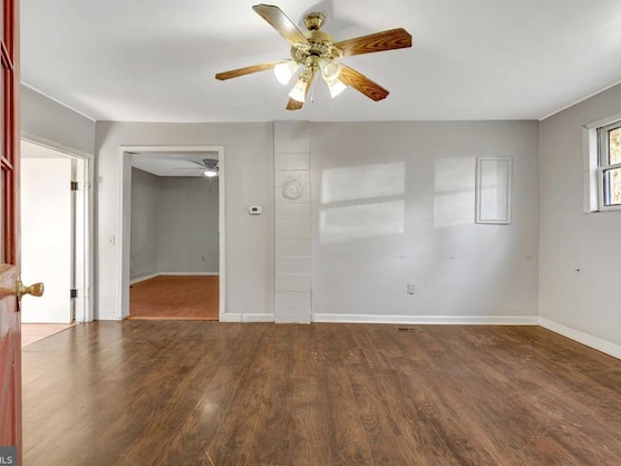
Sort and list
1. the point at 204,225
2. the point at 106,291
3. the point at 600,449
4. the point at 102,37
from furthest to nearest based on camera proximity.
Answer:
1. the point at 204,225
2. the point at 106,291
3. the point at 102,37
4. the point at 600,449

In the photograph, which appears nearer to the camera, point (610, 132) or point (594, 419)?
point (594, 419)

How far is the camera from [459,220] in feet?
13.3

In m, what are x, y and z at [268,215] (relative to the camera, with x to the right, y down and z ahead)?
(-0.52, -0.21, 4.03)

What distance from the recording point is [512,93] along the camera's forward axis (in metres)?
3.25

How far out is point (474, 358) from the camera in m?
3.00

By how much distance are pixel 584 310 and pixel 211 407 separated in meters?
3.66

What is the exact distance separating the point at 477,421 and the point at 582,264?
2426 mm

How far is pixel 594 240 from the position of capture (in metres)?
3.34

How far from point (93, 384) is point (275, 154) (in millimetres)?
2863

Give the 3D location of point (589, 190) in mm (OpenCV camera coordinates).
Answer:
(2736, -422, 3389)

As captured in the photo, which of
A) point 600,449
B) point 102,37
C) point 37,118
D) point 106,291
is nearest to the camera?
point 600,449

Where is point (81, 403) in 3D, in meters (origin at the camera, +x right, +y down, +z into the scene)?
(-1.48, 1.10, 2.08)

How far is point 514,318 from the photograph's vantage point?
406 cm

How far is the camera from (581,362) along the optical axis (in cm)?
295

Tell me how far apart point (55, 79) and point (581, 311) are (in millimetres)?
5450

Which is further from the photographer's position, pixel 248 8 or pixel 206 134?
pixel 206 134

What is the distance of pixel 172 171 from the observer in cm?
716

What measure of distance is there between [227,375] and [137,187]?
570 cm

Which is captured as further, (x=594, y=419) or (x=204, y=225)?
(x=204, y=225)

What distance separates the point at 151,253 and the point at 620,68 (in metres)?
8.04

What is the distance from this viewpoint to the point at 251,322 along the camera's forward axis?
3.96m

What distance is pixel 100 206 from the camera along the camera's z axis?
3935 mm
